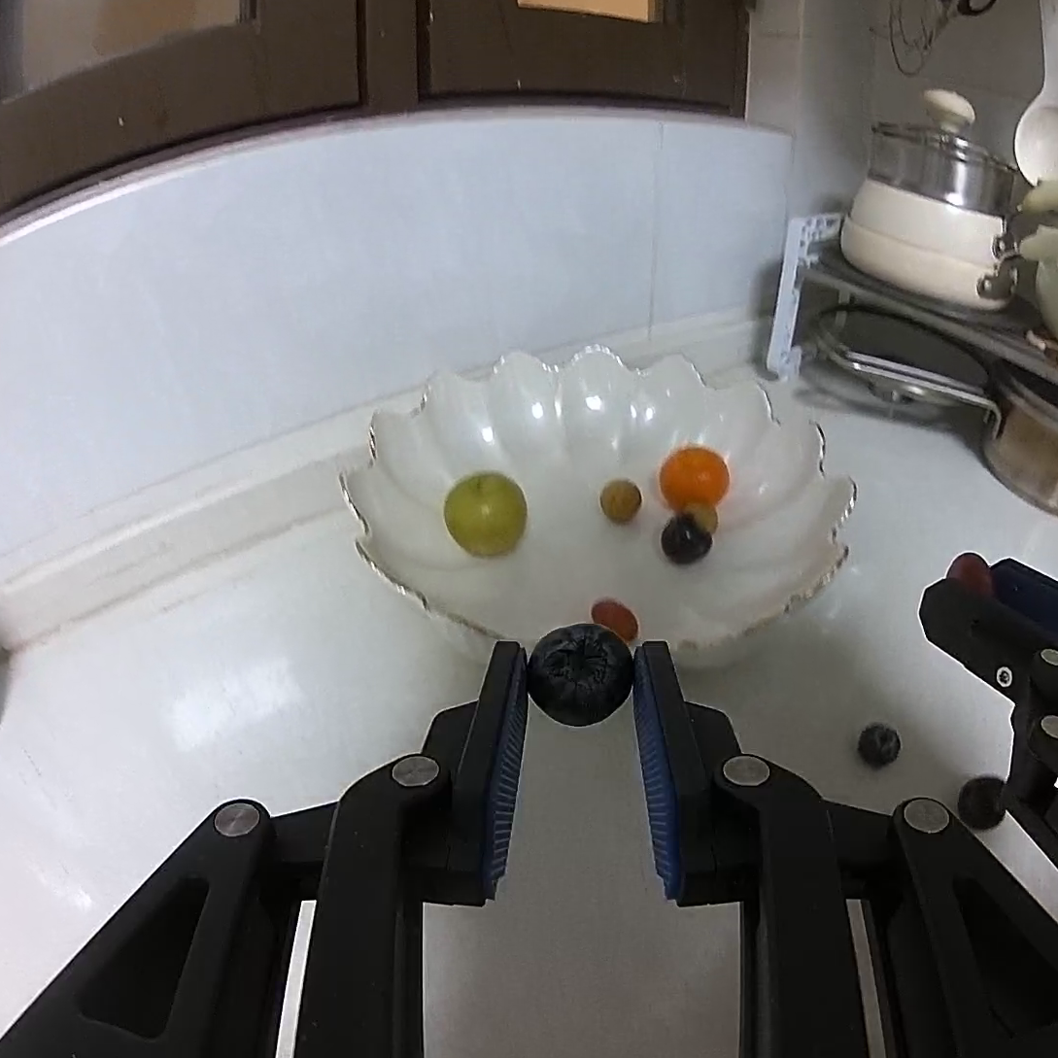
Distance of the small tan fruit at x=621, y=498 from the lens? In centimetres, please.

36.9cm

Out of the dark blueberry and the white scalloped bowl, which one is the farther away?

The white scalloped bowl

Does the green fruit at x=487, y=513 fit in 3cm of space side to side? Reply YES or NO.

NO

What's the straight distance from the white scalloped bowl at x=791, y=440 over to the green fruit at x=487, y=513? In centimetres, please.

19.8cm

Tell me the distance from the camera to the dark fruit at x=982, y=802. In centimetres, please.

20.4cm

